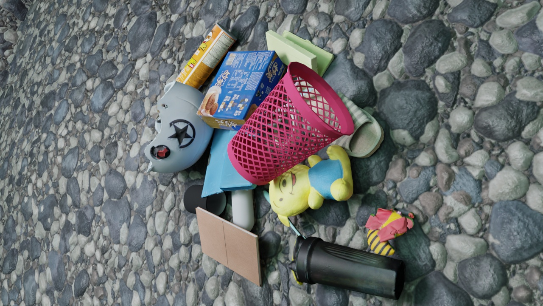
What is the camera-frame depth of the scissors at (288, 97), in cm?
93.6
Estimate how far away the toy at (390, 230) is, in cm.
73.9
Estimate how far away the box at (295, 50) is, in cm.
98.2
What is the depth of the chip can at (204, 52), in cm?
116.4
